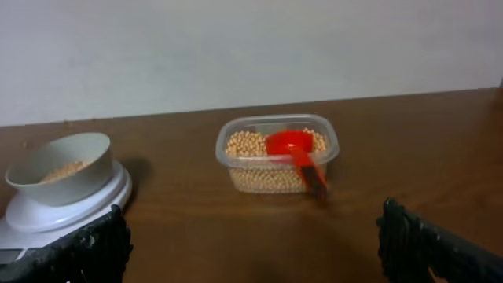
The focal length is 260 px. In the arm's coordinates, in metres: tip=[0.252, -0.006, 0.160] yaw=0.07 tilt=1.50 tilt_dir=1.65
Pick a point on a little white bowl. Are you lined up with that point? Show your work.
Little white bowl: at (64, 189)
Where the gripper would land if lowered straight down: below the image
Error right in the image ≈ -0.227 m
Error up in the image ≈ 0.164 m
Image right, in the arm's axes = (cos(yaw), sin(yaw)) = (cos(0.07), sin(0.07)) = (0.998, 0.070)
Image up, in the arm's axes = (-sin(yaw), cos(yaw)) = (-0.070, 0.998)
Move = error right · image right + error up · image up = -0.227 · (0.998, 0.070) + 0.164 · (-0.070, 0.998) = (-0.238, 0.148) m
Target = tip + move = (0.252, -0.006) + (-0.238, 0.148) = (0.014, 0.142) m
Length of the move = √((-0.238)² + 0.148²) = 0.280 m
Lined up (within 0.02 m)? 0.280 ≥ 0.02, so no
